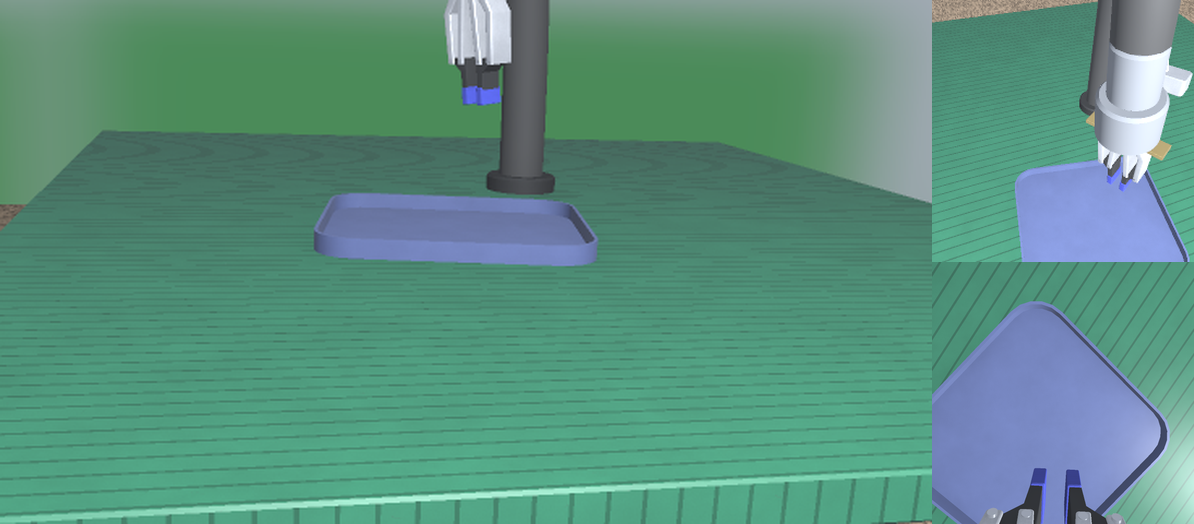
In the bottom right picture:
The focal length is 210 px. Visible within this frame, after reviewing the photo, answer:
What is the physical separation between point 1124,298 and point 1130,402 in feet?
0.433

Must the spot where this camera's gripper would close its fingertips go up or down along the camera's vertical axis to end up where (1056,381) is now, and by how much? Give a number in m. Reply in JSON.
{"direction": "up", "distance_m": 0.076}

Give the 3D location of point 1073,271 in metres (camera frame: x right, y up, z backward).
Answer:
(0.012, 0.149, -0.257)

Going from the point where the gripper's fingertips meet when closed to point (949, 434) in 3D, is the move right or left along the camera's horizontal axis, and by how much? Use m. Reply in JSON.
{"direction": "left", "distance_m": 0.136}

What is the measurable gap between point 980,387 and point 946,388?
0.129ft

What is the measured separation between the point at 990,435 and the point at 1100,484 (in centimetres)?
15.7

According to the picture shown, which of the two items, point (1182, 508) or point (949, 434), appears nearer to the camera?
point (949, 434)

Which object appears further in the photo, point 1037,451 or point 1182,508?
point 1182,508

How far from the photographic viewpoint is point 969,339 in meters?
0.255

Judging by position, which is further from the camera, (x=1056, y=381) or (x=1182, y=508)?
(x=1182, y=508)

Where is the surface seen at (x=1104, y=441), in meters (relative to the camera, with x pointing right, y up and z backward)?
(0.054, -0.063, -0.274)

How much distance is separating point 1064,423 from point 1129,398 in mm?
91

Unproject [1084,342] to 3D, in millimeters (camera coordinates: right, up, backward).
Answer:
(26, 63, -259)

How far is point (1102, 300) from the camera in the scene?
10.33 inches

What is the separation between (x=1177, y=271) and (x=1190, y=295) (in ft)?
0.114

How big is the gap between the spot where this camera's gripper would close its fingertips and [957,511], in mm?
201

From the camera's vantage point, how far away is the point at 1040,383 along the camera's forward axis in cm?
26.3

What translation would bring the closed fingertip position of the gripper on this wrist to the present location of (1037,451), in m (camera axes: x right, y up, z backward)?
(-0.028, -0.013, -0.132)

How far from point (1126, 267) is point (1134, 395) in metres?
0.160

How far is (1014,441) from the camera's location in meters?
0.266

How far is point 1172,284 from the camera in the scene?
266 millimetres

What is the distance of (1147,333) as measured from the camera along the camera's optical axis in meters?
0.269

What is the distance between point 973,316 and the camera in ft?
0.831

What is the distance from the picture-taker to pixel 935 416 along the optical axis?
10.12 inches

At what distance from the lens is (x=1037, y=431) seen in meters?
0.267
